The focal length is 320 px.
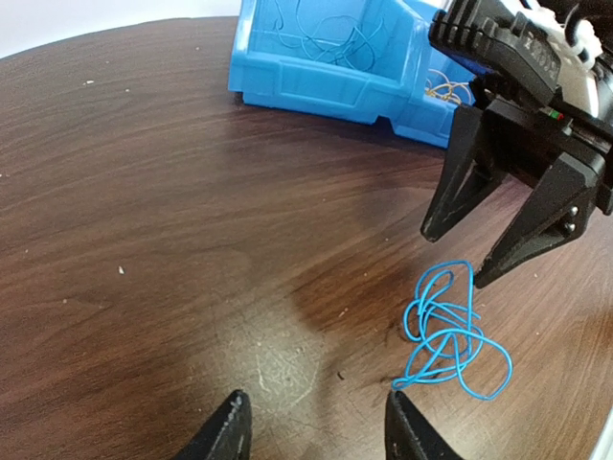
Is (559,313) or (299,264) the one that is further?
(559,313)

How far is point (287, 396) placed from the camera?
0.147 m

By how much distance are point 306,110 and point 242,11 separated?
10.7 cm

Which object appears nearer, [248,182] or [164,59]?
[248,182]

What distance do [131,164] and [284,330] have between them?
160mm

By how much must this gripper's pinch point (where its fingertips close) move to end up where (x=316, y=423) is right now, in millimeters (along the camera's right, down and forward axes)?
(0, 38, 49)

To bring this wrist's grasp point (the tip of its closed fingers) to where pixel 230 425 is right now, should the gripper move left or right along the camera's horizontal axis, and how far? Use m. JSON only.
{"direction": "left", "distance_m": 0.023}

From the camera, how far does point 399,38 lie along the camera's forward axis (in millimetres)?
249

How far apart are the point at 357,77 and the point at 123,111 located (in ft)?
0.674

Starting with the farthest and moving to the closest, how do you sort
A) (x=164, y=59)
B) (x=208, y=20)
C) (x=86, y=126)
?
(x=208, y=20) > (x=164, y=59) > (x=86, y=126)

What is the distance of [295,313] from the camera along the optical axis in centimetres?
17.4

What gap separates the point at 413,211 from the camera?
0.813 ft

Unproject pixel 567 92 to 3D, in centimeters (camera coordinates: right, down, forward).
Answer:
(11.9, -6.9, 10.8)

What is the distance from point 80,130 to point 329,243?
0.744 feet

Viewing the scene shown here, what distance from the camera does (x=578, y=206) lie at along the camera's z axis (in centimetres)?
11.6

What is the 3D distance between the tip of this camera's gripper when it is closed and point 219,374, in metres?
0.072

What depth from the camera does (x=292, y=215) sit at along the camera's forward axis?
214 millimetres

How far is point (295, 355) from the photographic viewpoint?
0.528ft

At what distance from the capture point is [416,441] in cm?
6.3

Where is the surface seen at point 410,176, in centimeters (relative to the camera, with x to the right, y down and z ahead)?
(8.5, -5.5, 27.3)

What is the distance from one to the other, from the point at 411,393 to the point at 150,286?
0.156 metres

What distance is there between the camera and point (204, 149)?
230 mm

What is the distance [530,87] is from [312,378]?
16.2cm

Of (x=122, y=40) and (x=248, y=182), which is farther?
(x=122, y=40)

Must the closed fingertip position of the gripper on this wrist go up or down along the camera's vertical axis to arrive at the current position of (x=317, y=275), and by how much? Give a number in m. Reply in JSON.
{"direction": "up", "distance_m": 0.032}

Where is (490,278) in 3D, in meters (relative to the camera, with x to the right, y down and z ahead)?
(0.090, 0.020, 0.147)

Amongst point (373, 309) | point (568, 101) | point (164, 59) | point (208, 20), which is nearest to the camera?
point (568, 101)
